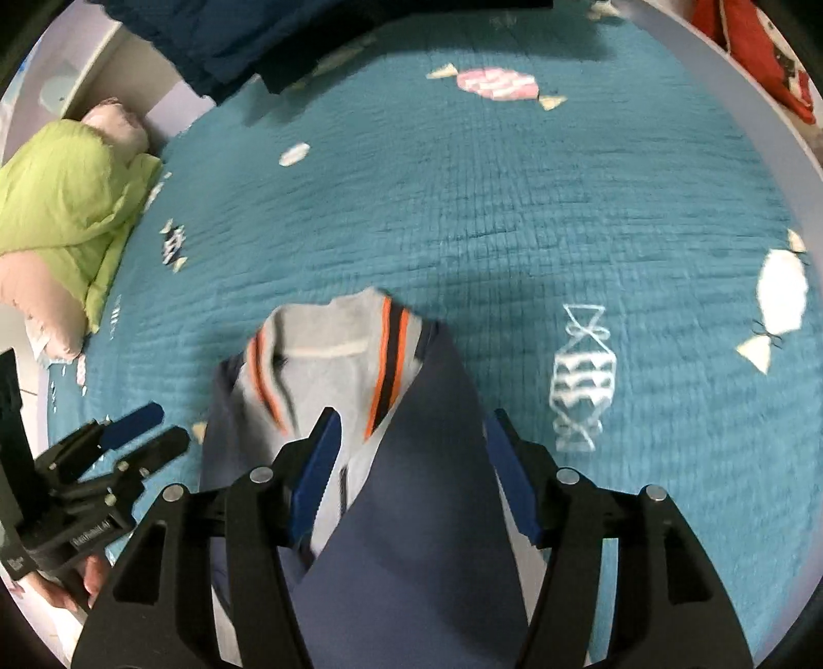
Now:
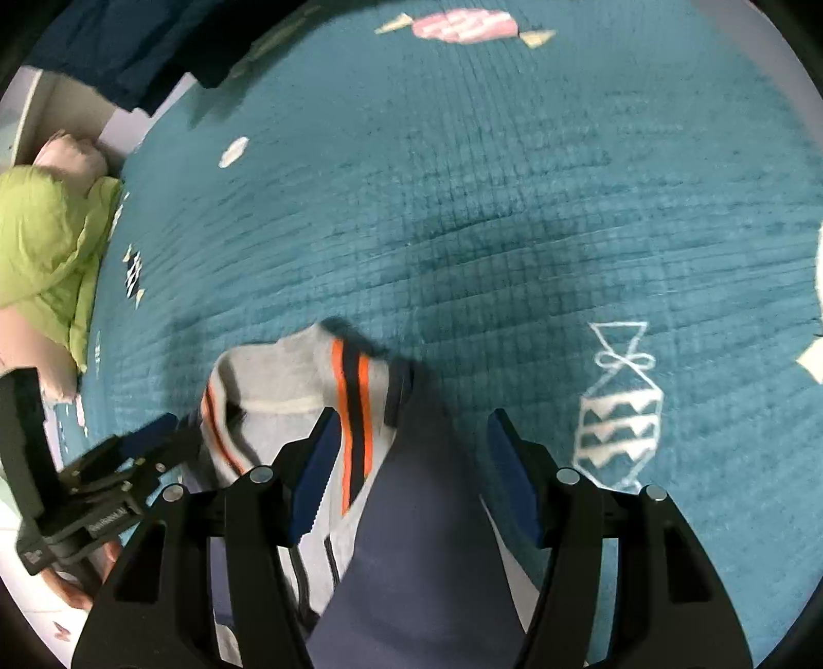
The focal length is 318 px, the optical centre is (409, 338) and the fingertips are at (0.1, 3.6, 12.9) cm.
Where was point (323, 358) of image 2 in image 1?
[374, 311]
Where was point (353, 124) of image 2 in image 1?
[406, 152]
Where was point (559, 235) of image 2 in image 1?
[546, 246]
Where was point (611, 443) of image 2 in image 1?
[578, 389]
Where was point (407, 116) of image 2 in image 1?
[449, 153]
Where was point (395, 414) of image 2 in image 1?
[423, 352]
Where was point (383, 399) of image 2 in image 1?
[415, 342]
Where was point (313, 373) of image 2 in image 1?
[360, 324]
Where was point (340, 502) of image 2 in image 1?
[364, 429]
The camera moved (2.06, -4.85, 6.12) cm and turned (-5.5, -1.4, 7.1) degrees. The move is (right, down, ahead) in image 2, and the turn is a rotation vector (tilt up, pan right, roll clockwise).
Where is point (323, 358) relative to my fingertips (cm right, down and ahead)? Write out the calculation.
Match in image 1: (374, 311)
Lens distortion: small
Without the rotation = (374, 311) rotated by (5.5, 1.4, -7.1) degrees = (376, 284)
Shift in y = 284 - 358 = -74 px
Pixels from centre = 284 - 338 = -54 px
Depth = (focal length × move down - pixels from centre × move ahead) / shift = (318 × (-4.85) - (-54) × 6.12) / (-74) = (-1542.3 - (-330.48)) / (-74) = -1211.82 / (-74) = 16.4 cm
Right of the camera = (x - centre x) × depth / focal length = (323 - 409) × 16.4 / 318 = -4.4 cm
Down from the camera = (y - centre y) × depth / focal length = (358 - 338) × 16.4 / 318 = 1.0 cm
Offset = (right, down, depth) - fingertips = (-4.4, 1.0, 16.4) - (0.1, 3.6, 12.9) = (-4.5, -2.6, 3.5) cm
Would closing now pinch that exact spot? no
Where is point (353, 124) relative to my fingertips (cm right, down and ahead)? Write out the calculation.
Match in image 1: (406, 152)
Lens distortion: too large to triangulate
Depth ≈ 20.0 cm
Right of the camera ≈ -4.3 cm
Down from the camera ≈ -16.4 cm
Offset = (right, down, depth) - fingertips = (-4.3, -16.4, 20.0) - (0.1, 3.6, 12.9) = (-4.4, -20.0, 7.1) cm
Would closing now pinch that exact spot? no
